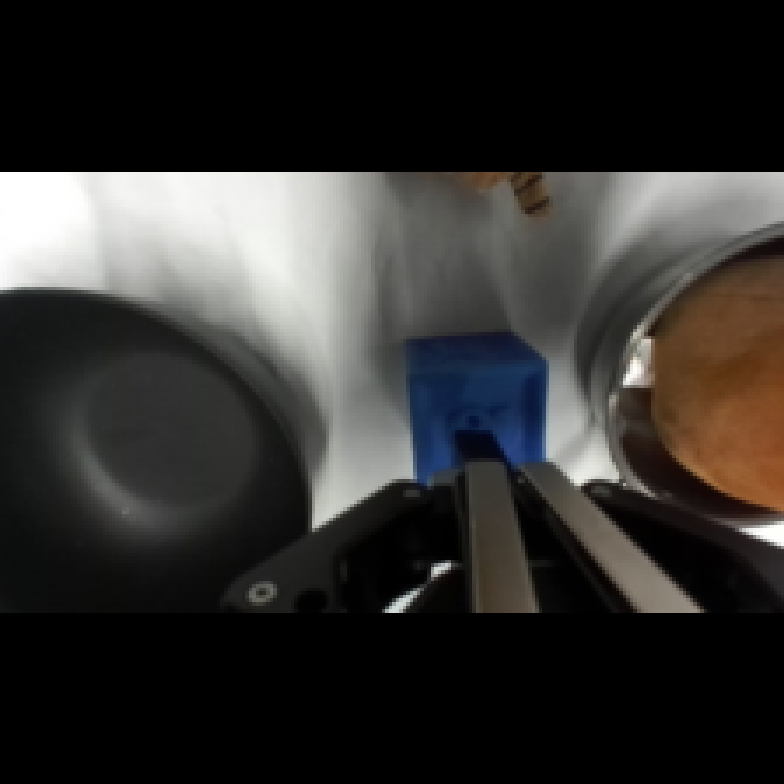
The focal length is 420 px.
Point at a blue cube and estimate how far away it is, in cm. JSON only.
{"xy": [495, 386], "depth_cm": 17.1}
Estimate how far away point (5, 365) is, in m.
0.187
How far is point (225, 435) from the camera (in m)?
0.232
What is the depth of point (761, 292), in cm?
15.9
